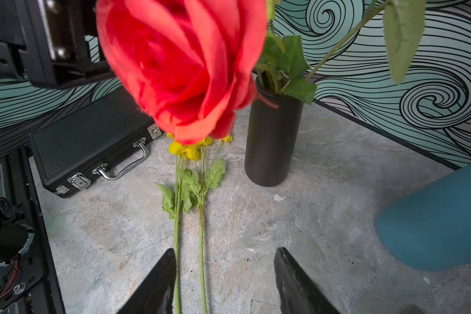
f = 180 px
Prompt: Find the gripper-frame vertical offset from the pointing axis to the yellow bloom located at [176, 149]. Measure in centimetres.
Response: It's 8.9 cm down.

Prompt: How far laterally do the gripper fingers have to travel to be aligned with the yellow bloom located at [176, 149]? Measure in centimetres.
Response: It comes to 11.5 cm left.

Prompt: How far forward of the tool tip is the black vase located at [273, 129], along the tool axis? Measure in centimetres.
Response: 20.4 cm ahead.

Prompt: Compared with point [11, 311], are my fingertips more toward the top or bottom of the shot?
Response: The fingertips are nearer the top of the shot than point [11, 311].

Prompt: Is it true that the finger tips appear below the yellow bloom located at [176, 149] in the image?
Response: Yes.

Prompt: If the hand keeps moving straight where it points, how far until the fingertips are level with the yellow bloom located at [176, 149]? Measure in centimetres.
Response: 33.2 cm along the approach axis.

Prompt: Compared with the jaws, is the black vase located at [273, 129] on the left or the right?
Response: That's right.

